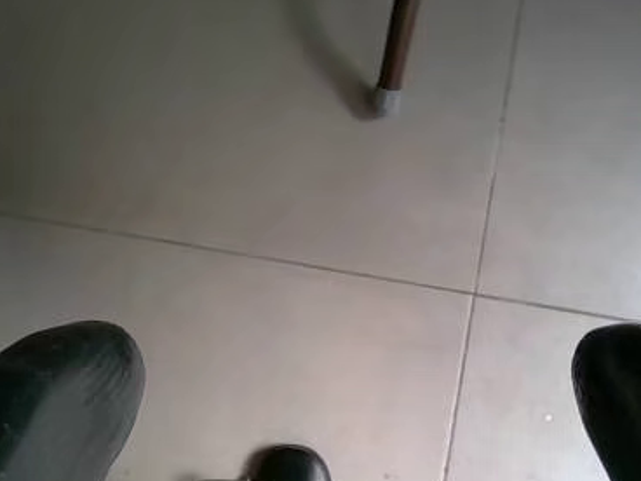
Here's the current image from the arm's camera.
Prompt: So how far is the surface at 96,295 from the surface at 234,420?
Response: Approximately 176 mm.

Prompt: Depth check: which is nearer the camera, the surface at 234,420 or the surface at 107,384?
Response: The surface at 107,384.

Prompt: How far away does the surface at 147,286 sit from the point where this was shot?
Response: Approximately 653 mm.

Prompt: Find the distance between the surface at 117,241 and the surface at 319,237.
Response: Approximately 192 mm.

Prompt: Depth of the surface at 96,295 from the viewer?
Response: Approximately 655 mm.

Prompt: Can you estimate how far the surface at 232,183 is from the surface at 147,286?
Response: Approximately 125 mm.

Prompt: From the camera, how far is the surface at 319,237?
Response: Approximately 651 mm.

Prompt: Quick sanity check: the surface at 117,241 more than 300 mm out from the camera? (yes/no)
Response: Yes.

